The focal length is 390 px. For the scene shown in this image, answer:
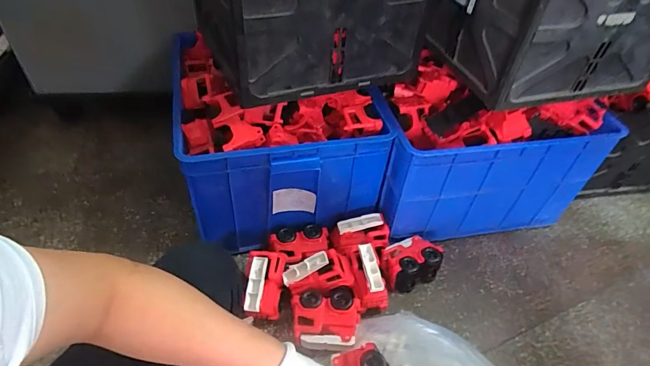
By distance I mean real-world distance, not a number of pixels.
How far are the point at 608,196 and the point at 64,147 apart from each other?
6.175 feet

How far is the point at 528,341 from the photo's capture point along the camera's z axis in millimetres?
944

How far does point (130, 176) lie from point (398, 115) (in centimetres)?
91.0

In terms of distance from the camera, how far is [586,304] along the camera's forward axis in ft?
3.358

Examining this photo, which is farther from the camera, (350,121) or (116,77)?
(116,77)

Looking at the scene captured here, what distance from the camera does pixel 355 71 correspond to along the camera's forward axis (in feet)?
2.842

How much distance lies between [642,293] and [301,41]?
113.1cm

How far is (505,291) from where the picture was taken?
103.6cm

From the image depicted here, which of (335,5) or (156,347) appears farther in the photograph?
(335,5)

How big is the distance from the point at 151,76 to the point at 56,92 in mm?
327

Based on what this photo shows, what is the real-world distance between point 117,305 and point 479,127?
84.1cm

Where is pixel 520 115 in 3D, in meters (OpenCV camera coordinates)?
(0.457, -0.158, 0.910)

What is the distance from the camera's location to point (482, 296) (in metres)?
1.021

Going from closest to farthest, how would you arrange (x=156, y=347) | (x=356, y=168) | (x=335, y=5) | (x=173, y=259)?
(x=156, y=347) < (x=173, y=259) < (x=335, y=5) < (x=356, y=168)

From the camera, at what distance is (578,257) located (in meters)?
1.147

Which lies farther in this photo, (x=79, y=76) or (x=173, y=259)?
(x=79, y=76)

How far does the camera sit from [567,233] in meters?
1.210

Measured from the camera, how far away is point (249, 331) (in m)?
0.417

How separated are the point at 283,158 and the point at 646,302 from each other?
1.050 meters

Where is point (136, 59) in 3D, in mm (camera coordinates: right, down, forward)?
(-639, -418, 1315)

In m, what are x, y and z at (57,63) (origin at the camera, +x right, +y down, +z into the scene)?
(-0.904, -0.404, 1.310)

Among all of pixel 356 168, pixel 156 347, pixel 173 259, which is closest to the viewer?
pixel 156 347

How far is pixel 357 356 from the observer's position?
2.561ft
